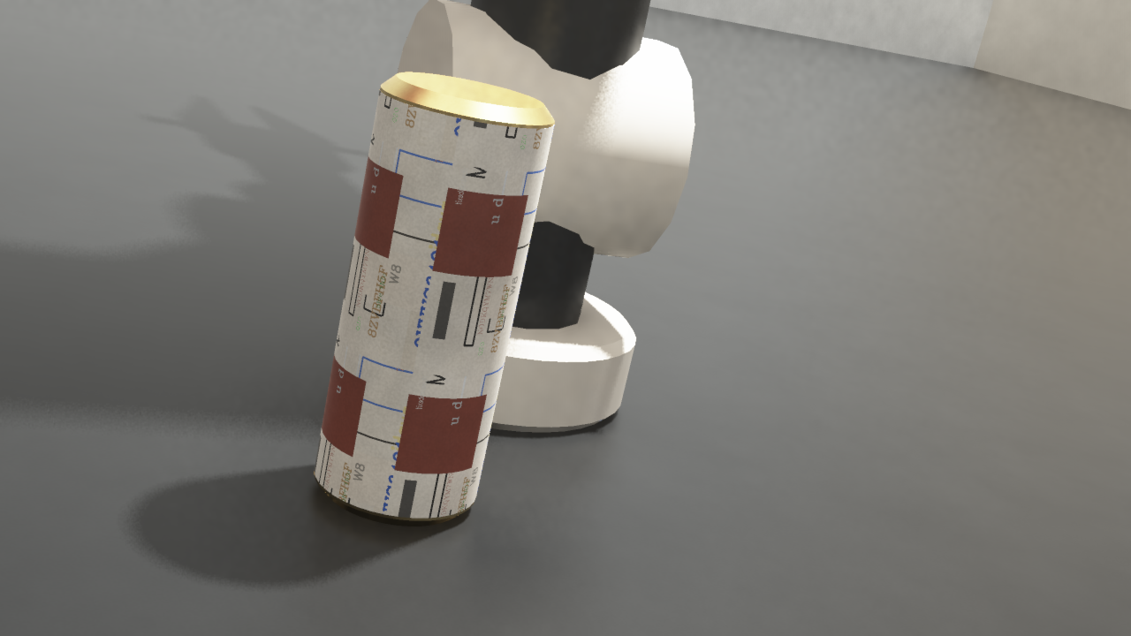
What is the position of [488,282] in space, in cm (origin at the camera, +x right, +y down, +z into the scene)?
(-2.3, -1.1, 39.6)

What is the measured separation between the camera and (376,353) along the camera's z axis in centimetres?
39.9

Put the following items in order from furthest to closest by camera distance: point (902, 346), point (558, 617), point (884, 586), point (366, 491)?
1. point (902, 346)
2. point (884, 586)
3. point (366, 491)
4. point (558, 617)

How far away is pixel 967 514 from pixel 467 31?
27.0 centimetres

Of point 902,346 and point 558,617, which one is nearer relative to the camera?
point 558,617

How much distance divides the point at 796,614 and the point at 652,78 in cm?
20.9

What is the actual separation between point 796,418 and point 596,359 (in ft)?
0.42

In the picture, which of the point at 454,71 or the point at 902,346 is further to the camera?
the point at 902,346

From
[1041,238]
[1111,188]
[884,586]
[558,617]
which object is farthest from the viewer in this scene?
[1111,188]

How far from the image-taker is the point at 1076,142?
2514mm

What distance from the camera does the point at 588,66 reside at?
1.627 ft

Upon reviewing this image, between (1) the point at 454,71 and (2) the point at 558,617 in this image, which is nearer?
(2) the point at 558,617

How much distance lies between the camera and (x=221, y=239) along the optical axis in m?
0.68

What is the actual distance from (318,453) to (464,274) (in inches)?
3.22

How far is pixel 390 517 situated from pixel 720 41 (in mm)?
2878

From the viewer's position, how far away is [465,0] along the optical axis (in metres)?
2.69

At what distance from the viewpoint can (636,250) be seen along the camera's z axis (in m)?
0.54

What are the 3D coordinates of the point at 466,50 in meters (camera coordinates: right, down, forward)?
(-0.035, -0.096, 0.481)

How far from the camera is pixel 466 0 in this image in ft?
8.85

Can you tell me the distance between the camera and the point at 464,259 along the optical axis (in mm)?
389

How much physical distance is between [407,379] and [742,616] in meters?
0.12

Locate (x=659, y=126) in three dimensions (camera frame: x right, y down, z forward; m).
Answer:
(0.035, -0.072, 0.505)

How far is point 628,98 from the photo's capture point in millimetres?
502
